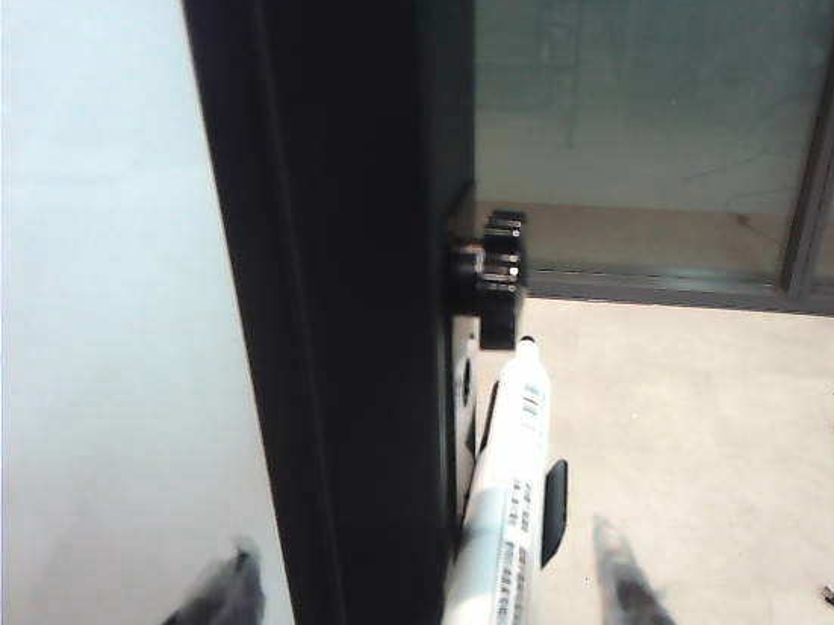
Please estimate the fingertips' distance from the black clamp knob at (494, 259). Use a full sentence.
The black clamp knob at (494, 259) sits 4.4 centimeters from the gripper's fingertips.
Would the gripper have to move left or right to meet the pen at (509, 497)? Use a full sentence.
To bring the tool in line with the pen at (509, 497), nudge it right.
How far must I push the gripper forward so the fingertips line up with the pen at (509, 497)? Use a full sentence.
Counting only the direction the gripper points, the pen at (509, 497) is ahead of the jaw tips by 2.5 centimeters.
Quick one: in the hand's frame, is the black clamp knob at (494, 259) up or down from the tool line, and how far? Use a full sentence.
The gripper's vertical error to the black clamp knob at (494, 259), expressed in its own frame, is 3.5 centimeters up.
